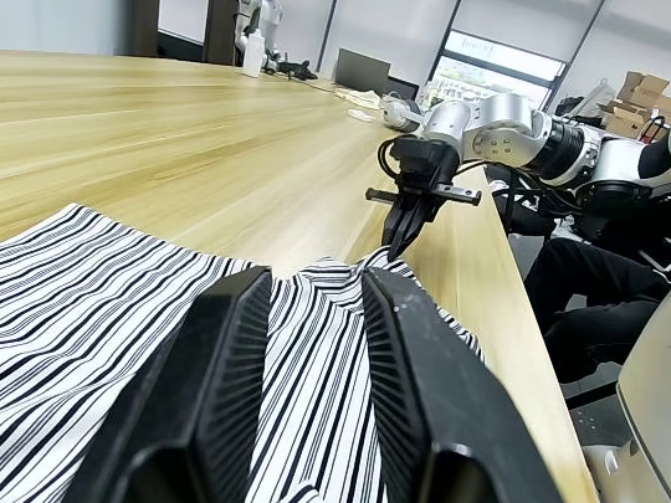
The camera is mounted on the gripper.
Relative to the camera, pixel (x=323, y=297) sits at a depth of 34.6 centimeters.
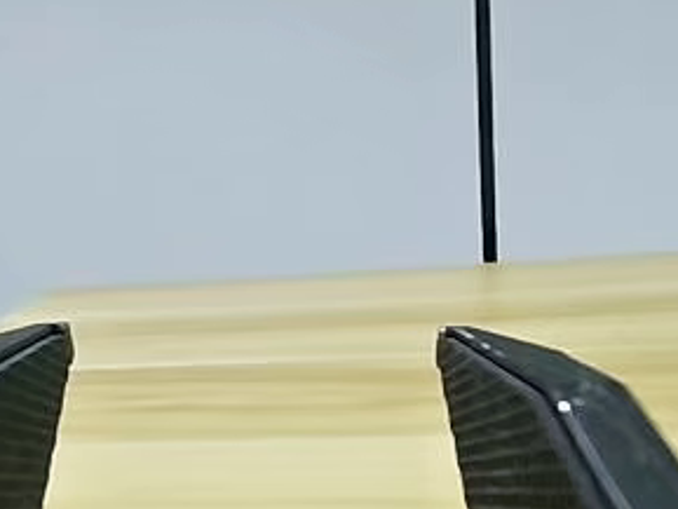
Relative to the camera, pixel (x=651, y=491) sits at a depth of 6.1 centimeters.
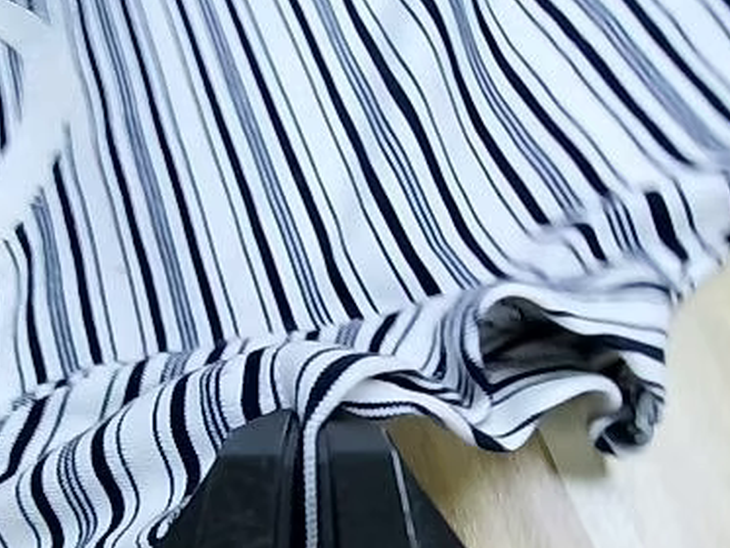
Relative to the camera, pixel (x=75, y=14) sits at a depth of 23.6 centimeters.
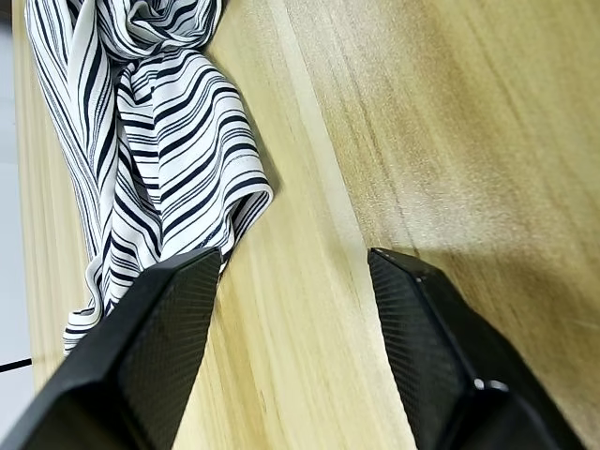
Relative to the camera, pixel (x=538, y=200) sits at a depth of 6.9 centimeters.
